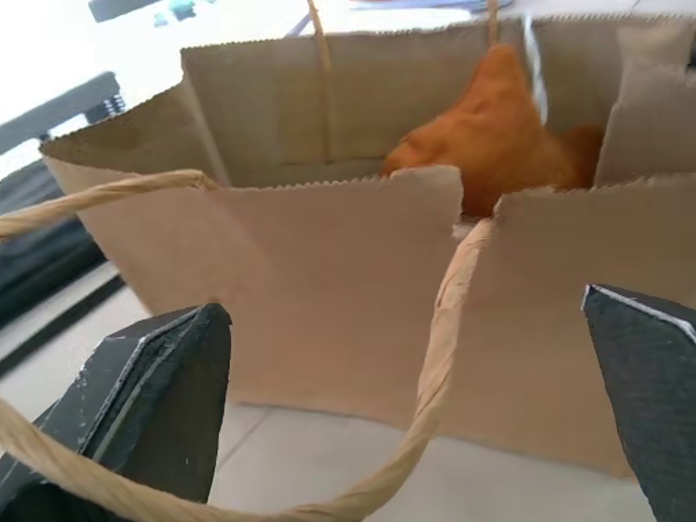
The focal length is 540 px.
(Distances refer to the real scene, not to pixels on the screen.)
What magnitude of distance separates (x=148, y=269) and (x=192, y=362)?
135 millimetres

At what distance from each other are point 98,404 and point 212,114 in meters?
0.257

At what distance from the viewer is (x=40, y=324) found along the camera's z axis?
0.360 m

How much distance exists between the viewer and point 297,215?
0.156m

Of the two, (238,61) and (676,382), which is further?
(238,61)

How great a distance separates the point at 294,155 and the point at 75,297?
194mm

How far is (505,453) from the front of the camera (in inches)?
8.25

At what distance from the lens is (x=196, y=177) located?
0.510 ft

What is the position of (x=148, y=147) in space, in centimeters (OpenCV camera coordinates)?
(-9.3, -5.3, 25.5)

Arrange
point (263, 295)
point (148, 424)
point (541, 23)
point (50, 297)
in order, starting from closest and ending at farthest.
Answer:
1. point (148, 424)
2. point (263, 295)
3. point (541, 23)
4. point (50, 297)

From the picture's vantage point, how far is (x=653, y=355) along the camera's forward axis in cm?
7.7

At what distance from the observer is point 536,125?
0.234 metres

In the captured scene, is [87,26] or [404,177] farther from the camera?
[87,26]

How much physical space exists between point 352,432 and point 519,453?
0.238 ft

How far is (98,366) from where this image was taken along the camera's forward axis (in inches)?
2.61

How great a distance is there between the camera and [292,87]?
29.5 cm

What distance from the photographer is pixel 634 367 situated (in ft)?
0.273

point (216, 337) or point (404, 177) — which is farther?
point (404, 177)

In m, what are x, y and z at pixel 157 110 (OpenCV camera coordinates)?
(-0.092, -0.072, 0.261)

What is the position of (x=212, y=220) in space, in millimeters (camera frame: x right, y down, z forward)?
(-42, -12, 169)

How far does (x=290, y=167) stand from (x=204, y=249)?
147mm

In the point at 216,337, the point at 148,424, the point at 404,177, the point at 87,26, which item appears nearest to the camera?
the point at 148,424

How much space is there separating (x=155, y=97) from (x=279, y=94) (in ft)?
0.217
